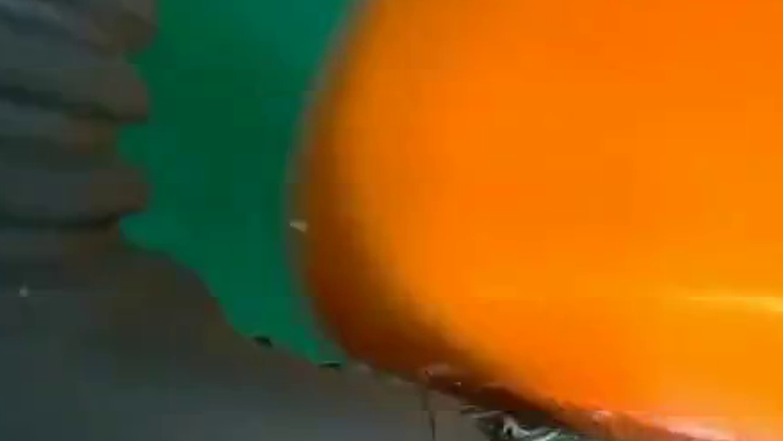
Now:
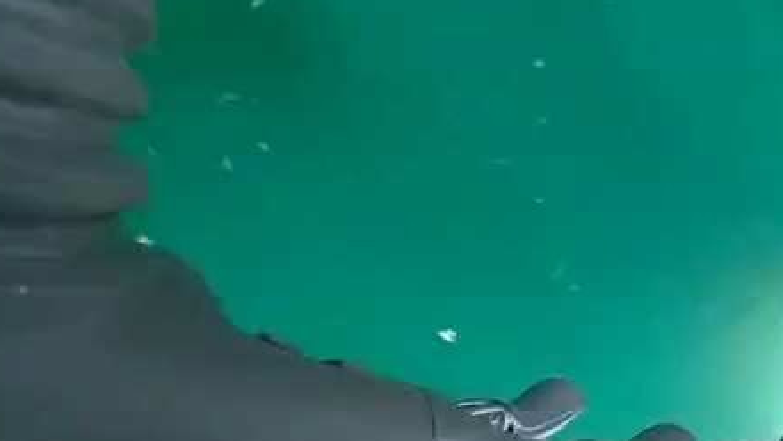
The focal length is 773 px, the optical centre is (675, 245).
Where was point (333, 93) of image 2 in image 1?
out of view
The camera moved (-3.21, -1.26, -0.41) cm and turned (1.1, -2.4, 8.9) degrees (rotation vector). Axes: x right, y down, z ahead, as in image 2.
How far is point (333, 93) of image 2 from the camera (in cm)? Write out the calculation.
In image 1: out of view, so can't triangulate
Estimated depth: about 19.4 cm
